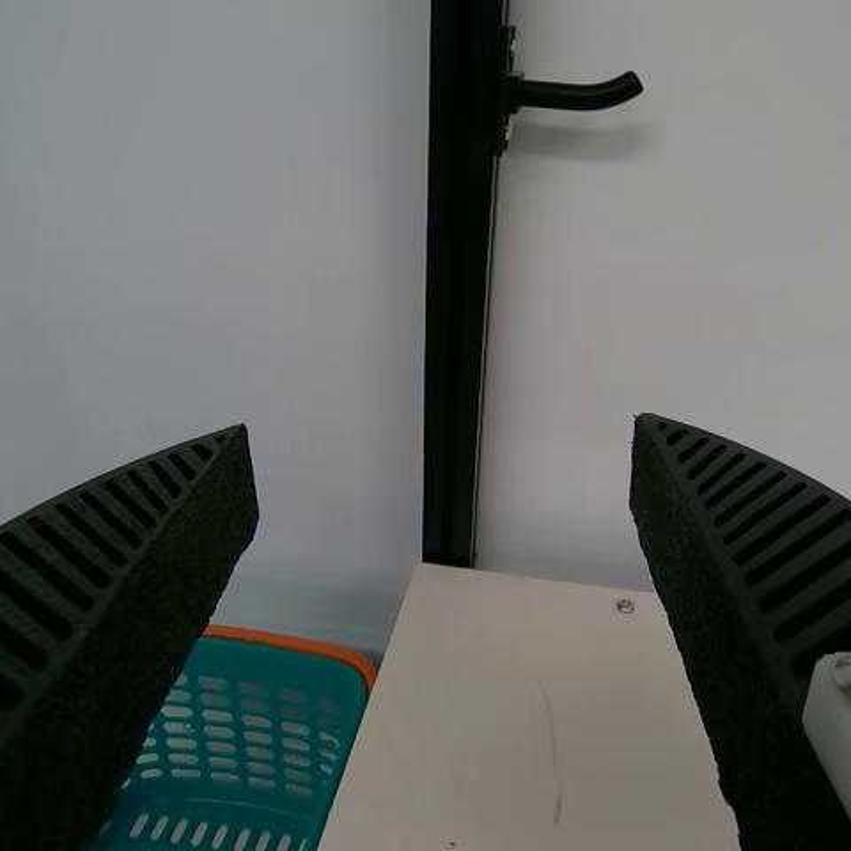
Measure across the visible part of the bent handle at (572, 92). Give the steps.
Physical size ≈ 7.8 cm
Edges: (509, 94), (642, 90)
Size in the image = √((642 − 509)² + (94 − 90)²) = 133 px
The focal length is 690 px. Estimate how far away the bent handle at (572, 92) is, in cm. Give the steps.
Depth = focal length × physical size / size in the image = 690 × 7.8 / 133 = 40.5 cm
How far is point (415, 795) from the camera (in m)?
0.40
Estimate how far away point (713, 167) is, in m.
0.45
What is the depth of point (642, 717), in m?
0.45
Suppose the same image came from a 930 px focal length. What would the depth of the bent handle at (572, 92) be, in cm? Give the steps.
Depth = focal length × physical size / size in the image = 930 × 7.8 / 133 = 54.5 cm
